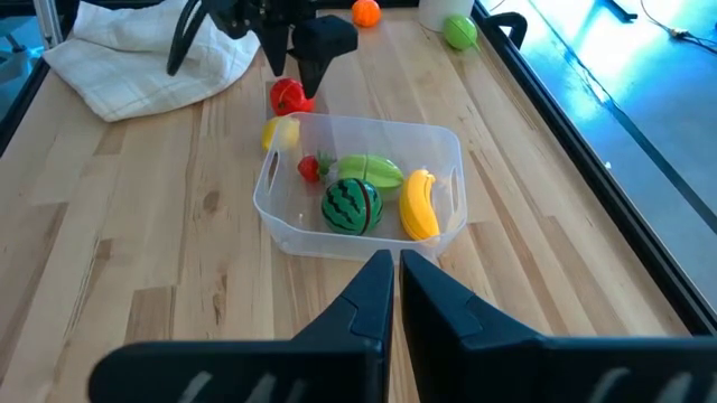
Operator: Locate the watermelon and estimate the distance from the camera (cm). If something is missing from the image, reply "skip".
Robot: (352, 207), 38 centimetres
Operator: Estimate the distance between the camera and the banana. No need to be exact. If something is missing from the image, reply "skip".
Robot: roughly 39 centimetres
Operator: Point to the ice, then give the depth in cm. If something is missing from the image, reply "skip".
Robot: skip
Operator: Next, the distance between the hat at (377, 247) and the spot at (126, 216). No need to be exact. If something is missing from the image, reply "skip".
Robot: skip
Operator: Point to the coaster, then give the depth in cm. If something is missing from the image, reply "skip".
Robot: skip
